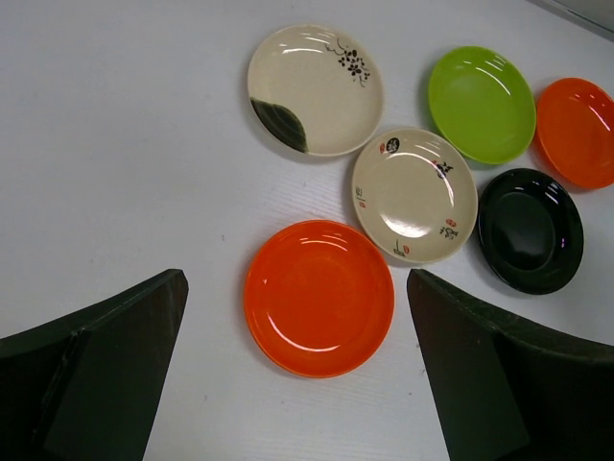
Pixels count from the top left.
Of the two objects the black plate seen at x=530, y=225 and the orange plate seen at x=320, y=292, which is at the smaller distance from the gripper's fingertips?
orange plate
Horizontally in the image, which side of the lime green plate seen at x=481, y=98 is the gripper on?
left
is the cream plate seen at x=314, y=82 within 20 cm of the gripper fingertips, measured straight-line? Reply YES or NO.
NO
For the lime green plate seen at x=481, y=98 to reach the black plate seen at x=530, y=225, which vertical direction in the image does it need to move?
down
